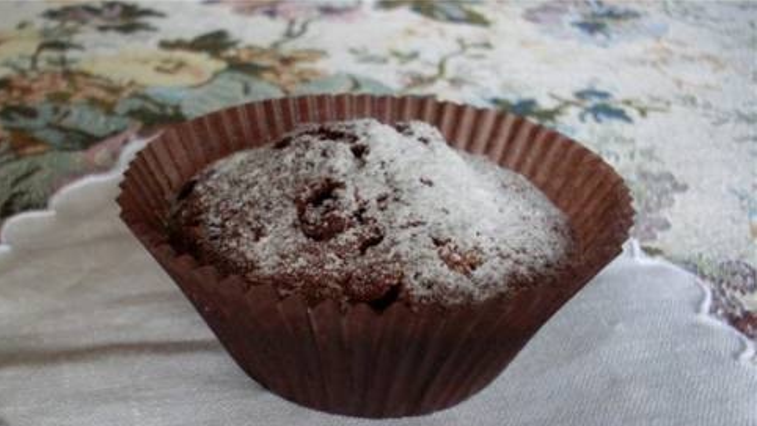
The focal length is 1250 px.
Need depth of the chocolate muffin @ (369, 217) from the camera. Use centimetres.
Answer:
About 18.3 cm.
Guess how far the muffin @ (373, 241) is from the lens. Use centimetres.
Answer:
Estimated at 18.2 cm.
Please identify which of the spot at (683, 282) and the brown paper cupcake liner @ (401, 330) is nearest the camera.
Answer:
I'd say the brown paper cupcake liner @ (401, 330).
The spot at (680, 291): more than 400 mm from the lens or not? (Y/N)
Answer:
N
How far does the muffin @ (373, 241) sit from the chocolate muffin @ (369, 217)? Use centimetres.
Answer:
I get 0.4 cm.
